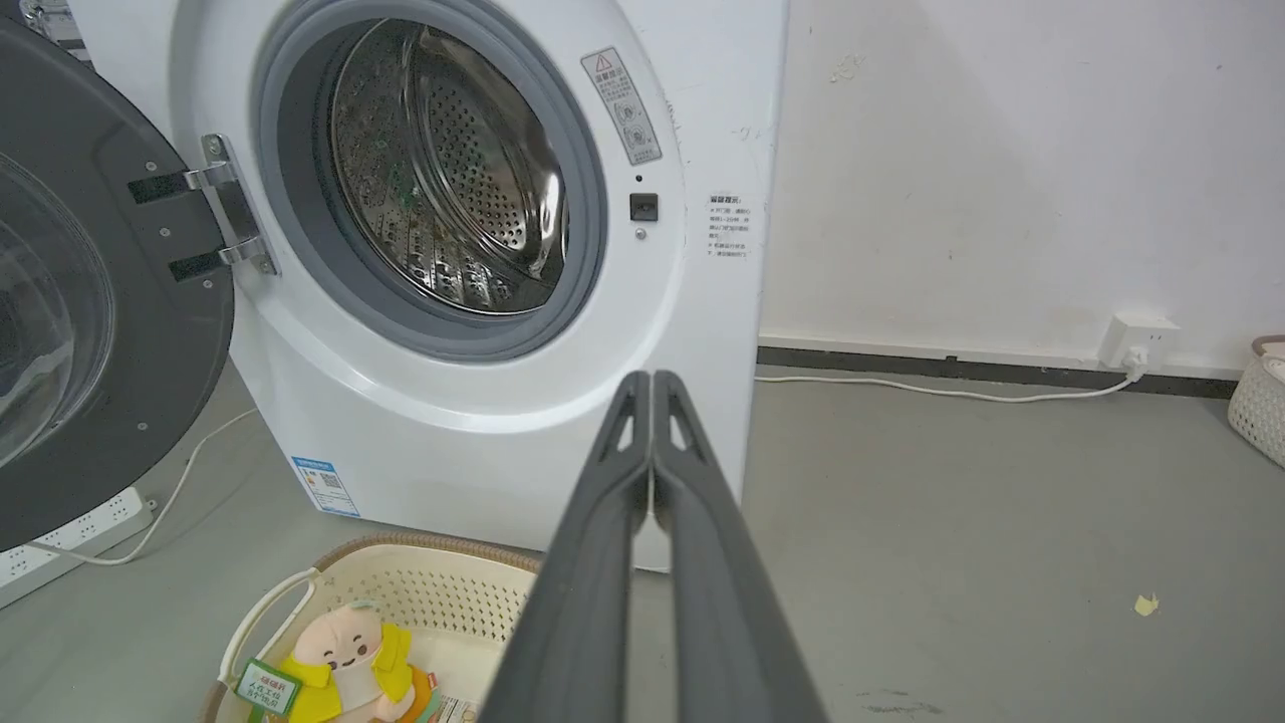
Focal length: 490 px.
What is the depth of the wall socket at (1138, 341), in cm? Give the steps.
Real span ≈ 11.9 cm
Opposite edges: (1104, 338), (1175, 346)
Span in pixels = √((1175 - 1104)² + (346 - 338)²) = 71 px
Distance = focal length · real span / span in pixels = 490 · 11.9 / 71 = 82.1 cm
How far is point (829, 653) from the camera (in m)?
0.553
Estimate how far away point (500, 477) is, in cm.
57.7
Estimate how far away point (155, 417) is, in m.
0.460
